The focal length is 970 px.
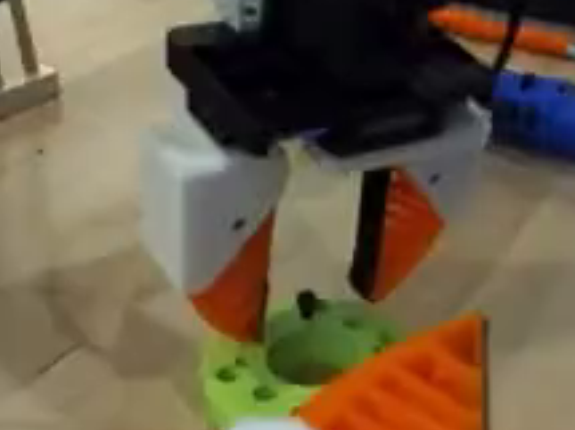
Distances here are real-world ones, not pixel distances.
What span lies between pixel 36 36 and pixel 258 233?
0.436 metres

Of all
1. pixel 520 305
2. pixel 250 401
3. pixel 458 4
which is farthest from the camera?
pixel 458 4

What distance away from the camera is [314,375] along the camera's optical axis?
42.0 cm

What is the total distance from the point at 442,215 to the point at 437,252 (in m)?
0.102

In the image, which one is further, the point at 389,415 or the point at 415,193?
the point at 415,193

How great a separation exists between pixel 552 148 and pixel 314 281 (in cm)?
19.2

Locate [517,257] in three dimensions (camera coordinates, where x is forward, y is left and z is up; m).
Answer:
(0.497, -0.119, -0.022)

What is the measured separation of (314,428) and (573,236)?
0.388m

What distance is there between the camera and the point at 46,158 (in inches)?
23.47

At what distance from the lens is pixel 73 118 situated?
2.099 ft

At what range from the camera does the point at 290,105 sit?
315 millimetres

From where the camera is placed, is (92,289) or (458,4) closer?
(92,289)

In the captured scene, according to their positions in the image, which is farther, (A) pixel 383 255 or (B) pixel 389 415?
(A) pixel 383 255

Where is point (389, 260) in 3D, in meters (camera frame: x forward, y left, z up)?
(0.407, -0.042, -0.019)

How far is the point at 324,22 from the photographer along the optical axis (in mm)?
310

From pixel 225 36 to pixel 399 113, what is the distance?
62mm

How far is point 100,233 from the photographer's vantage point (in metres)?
0.526

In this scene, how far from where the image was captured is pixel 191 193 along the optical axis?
0.343 metres

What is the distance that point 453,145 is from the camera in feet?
1.188

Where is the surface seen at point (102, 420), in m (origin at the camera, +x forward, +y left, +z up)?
(0.408, 0.072, -0.083)

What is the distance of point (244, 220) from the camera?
36.1 cm

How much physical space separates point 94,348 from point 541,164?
287 millimetres

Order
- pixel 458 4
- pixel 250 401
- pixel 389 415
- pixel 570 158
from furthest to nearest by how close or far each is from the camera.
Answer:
pixel 458 4
pixel 570 158
pixel 250 401
pixel 389 415
